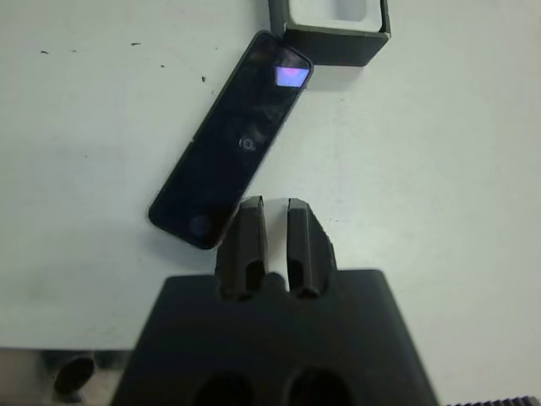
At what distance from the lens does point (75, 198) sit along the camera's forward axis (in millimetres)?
98

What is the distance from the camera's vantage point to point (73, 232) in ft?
0.321

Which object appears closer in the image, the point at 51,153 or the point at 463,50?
the point at 51,153

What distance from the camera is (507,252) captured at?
143 mm

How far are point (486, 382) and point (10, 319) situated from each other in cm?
23.6

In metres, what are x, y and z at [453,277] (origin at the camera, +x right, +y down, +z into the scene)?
(0.094, 0.032, 0.135)

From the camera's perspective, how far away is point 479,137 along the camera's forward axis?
13.9cm

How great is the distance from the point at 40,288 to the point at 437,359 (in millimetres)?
187

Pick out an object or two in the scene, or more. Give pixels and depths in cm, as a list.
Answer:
- lilac glint (292, 76): 10.9 cm

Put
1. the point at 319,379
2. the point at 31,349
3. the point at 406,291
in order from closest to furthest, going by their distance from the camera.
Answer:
the point at 319,379 → the point at 31,349 → the point at 406,291

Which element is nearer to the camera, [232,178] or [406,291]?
[232,178]

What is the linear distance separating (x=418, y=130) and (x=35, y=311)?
7.47 inches

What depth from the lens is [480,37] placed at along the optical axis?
0.140 metres

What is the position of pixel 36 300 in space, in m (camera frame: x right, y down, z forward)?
(-0.094, 0.032, 0.095)

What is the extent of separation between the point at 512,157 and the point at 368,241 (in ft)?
0.345

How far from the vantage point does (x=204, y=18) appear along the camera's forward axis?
10.9 cm

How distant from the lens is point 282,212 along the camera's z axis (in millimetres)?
116

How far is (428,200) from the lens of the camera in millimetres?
132
